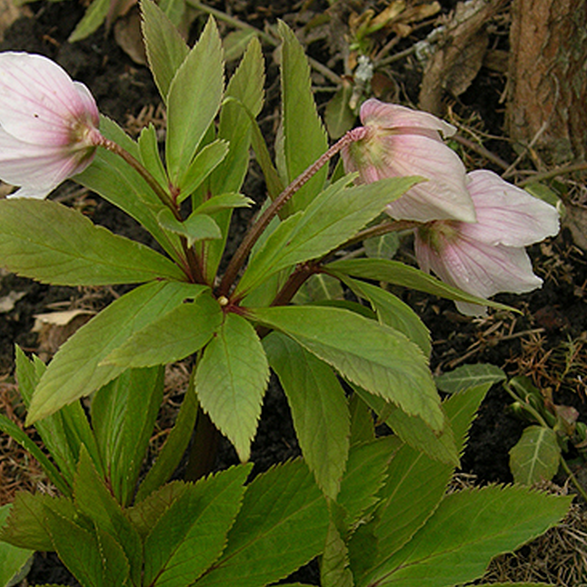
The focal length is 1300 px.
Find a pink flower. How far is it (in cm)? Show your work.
Location: (32, 122)
Edges: (12, 53), (52, 190)
Size in pixels = sqrt((52 - 12)^2 + (190 - 53)^2) = 143 px
True size ≈ 4.2 cm
Depth = focal length * true size / size in pixels = 1300 * 4.2 / 143 = 38.2 cm
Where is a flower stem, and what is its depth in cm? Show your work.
Location: (275, 210)
Edges: (215, 294), (355, 129)
Size in pixels = sqrt((355 - 215)^2 + (294 - 129)^2) = 216 px
True size ≈ 7.0 cm
Depth = focal length * true size / size in pixels = 1300 * 7.0 / 216 = 42.1 cm
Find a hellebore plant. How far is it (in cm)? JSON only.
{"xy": [244, 530], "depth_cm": 43.0}
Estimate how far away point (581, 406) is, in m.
0.553
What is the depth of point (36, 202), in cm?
39.0
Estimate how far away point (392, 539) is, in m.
0.440
